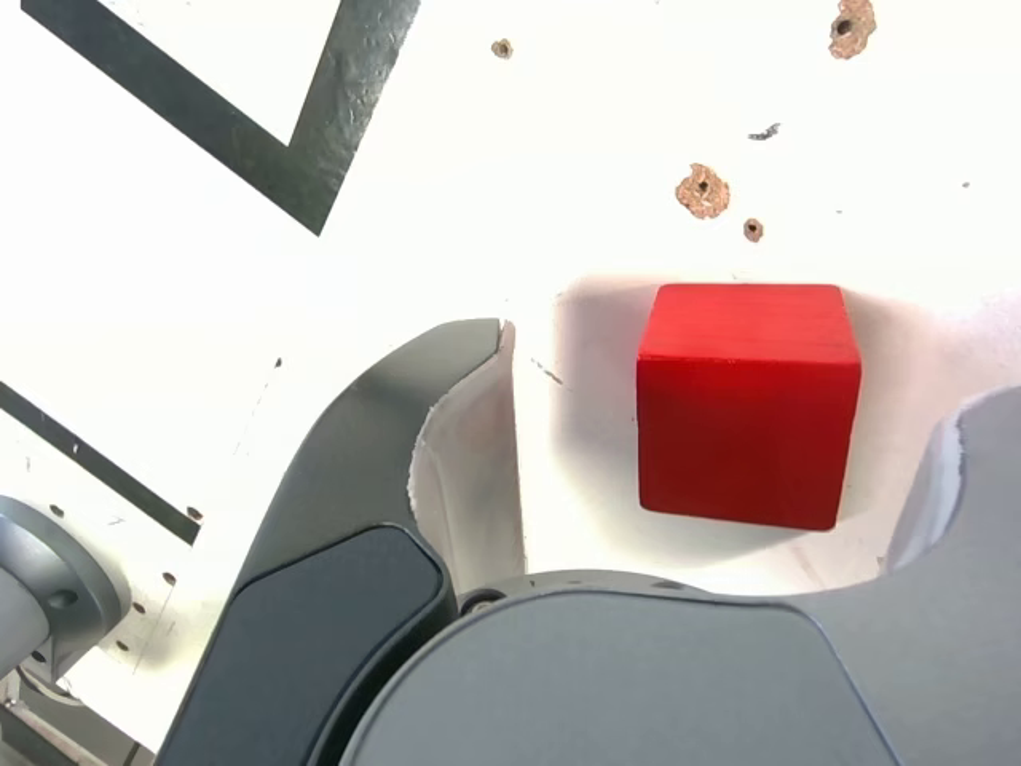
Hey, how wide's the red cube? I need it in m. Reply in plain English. It measures about 0.04 meters.
